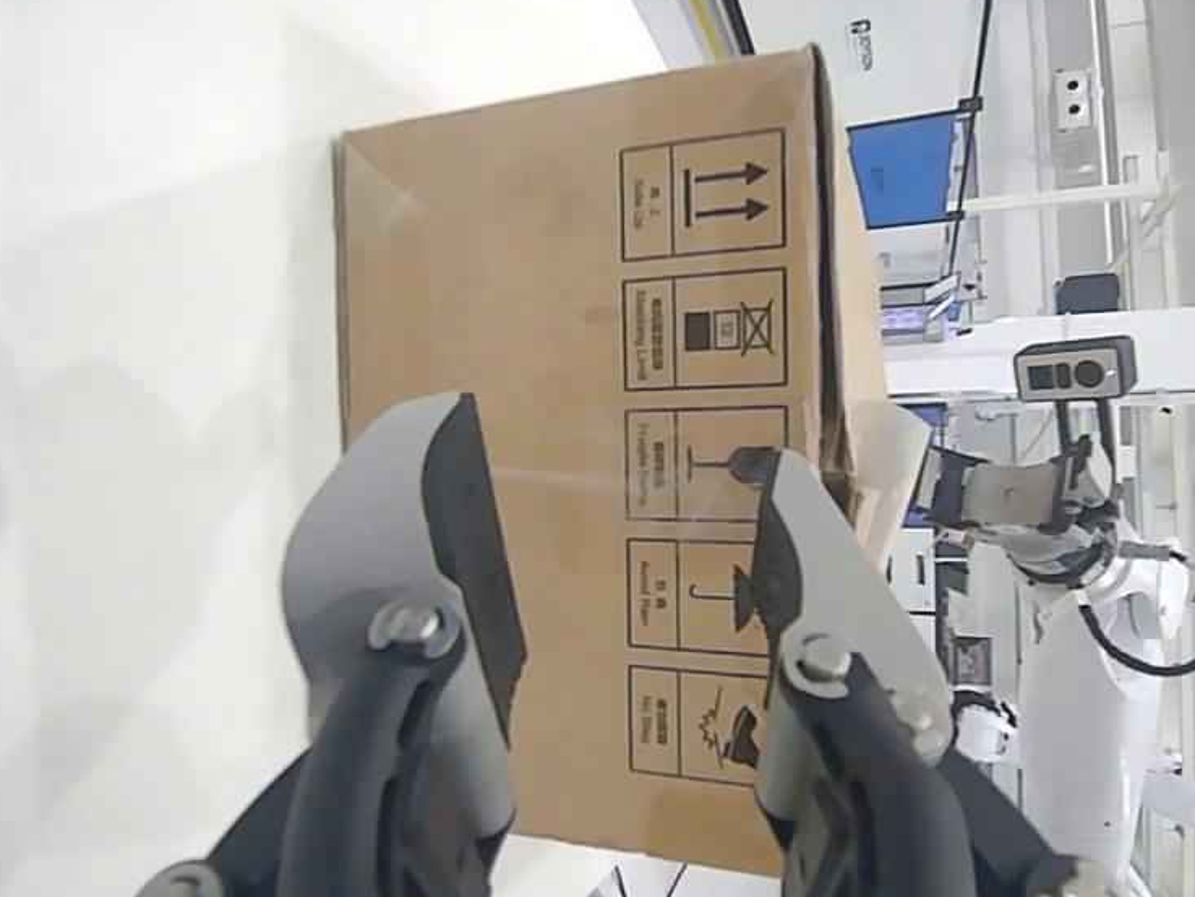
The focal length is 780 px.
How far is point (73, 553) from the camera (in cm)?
17.9
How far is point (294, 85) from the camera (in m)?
0.24
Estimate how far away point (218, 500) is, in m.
0.22
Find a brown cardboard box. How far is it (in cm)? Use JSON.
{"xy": [644, 271], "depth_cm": 22.1}
